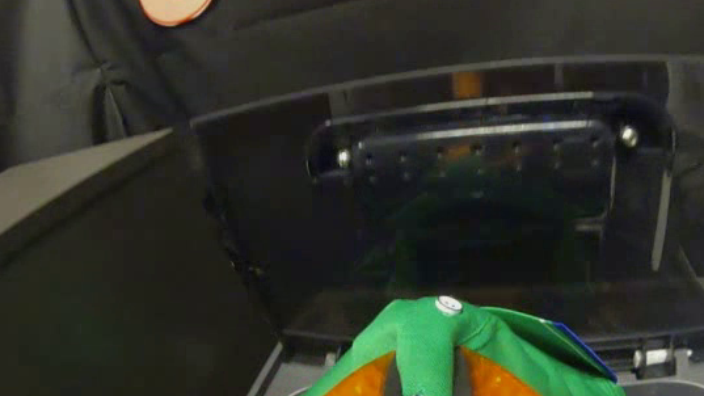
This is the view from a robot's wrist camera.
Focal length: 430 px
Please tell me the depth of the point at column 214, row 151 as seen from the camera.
Approximately 308 millimetres.
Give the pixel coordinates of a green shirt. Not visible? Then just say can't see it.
column 430, row 354
